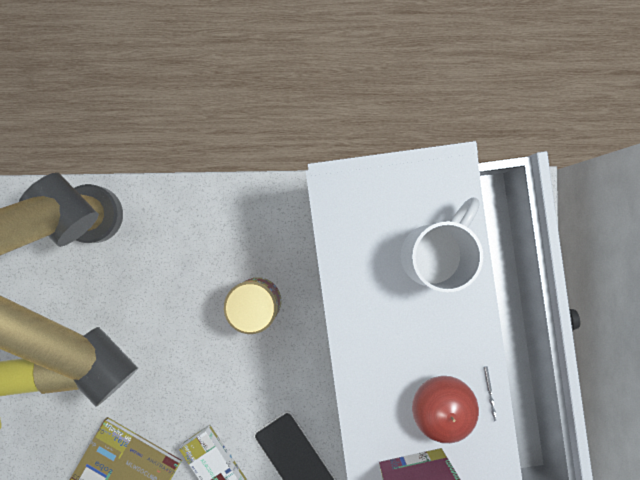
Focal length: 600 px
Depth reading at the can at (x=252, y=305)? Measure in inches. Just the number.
32.8
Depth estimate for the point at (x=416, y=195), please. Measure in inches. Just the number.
26.7
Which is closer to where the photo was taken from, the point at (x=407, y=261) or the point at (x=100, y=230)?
point at (x=407, y=261)
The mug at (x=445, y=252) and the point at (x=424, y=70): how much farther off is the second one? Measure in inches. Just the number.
47.4
